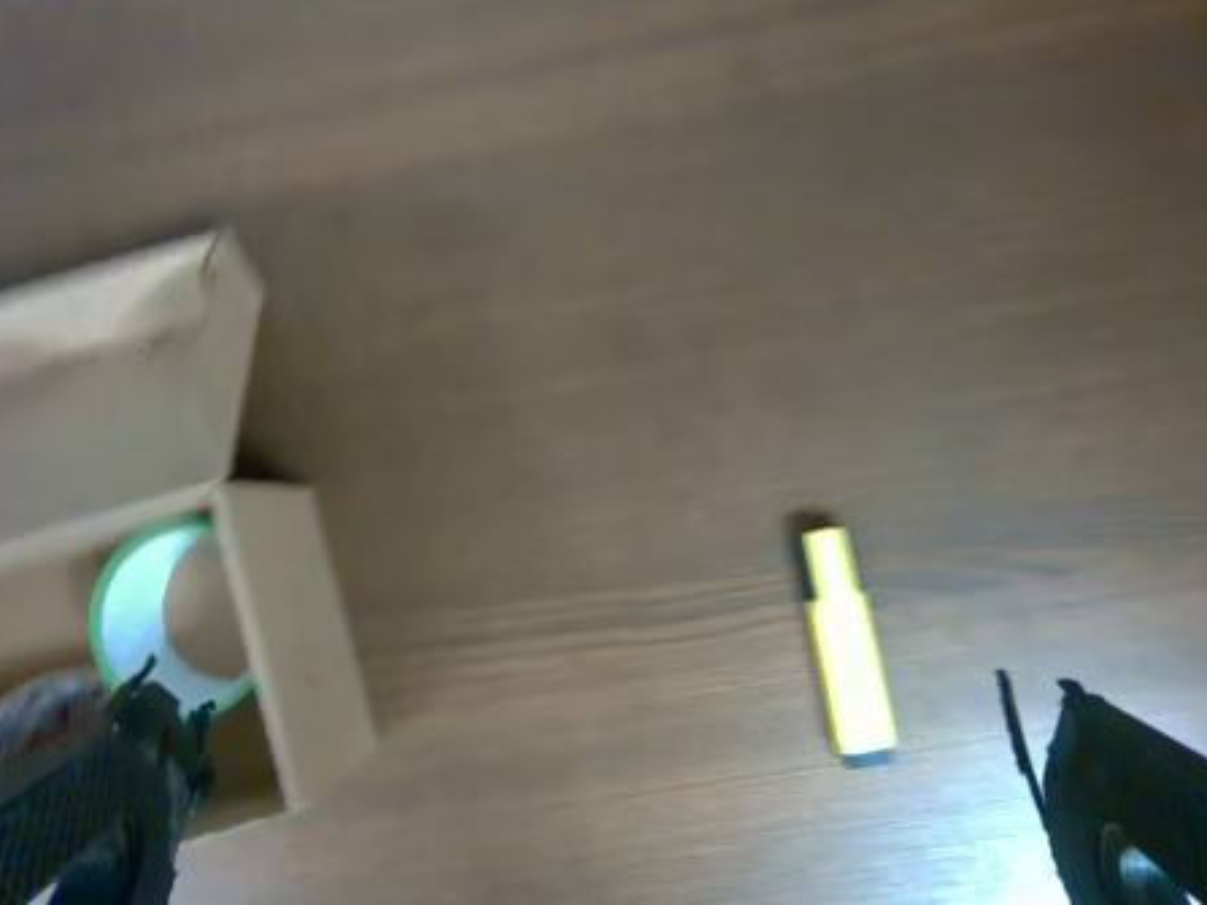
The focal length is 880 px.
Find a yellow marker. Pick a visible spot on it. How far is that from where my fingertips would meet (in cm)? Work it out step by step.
Where the fingertips would meet: at (619, 738), depth ≈ 9.5 cm
Yellow marker: at (841, 630), depth ≈ 42.3 cm
Forward = object depth - fingertip depth = 42.3 - 9.5 = 32.8 cm
Right of the fingertips ≈ 10.6 cm
Down from the fingertips ≈ 6.9 cm
Total distance = √(forward² + right² + down²) = √(32.8² + 10.6² + 6.9²) = 35.2 cm
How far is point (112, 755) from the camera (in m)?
0.080
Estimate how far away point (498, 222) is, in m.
0.464
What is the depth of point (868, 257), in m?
0.457
